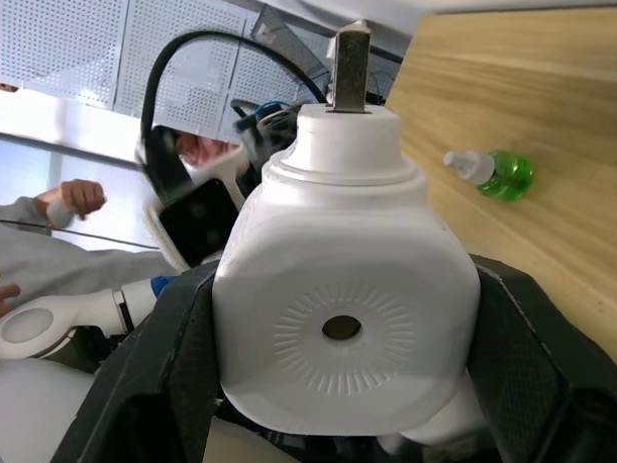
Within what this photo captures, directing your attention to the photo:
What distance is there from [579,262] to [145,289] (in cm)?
37.3

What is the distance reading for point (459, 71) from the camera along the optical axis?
1.580 ft

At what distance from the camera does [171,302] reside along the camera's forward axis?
7.6cm

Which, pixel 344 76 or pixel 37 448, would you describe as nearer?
pixel 344 76

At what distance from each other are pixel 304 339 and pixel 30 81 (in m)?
1.71

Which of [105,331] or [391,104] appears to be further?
[391,104]

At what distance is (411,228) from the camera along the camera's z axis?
0.247 feet

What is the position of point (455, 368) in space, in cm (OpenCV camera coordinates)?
(3.2, 3.0, 8.6)

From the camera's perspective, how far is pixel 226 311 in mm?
79

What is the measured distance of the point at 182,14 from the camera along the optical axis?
4.350 feet

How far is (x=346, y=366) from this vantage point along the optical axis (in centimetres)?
8.8

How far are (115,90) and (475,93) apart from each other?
1375 mm

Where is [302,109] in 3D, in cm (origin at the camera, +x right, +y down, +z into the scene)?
(-0.1, -2.7, 8.8)

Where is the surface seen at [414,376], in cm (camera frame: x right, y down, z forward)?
(2.4, 3.2, 8.8)

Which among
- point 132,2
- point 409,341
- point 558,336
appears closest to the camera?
point 558,336

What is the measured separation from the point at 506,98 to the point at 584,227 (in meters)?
0.17

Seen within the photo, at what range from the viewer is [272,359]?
86 millimetres

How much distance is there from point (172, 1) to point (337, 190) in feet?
4.97

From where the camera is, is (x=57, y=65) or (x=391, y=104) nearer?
(x=391, y=104)

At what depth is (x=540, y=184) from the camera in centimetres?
34.4

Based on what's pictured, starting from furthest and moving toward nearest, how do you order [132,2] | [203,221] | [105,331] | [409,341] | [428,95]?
1. [132,2]
2. [428,95]
3. [105,331]
4. [203,221]
5. [409,341]

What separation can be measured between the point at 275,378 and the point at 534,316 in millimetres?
54

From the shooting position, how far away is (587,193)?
30.4cm
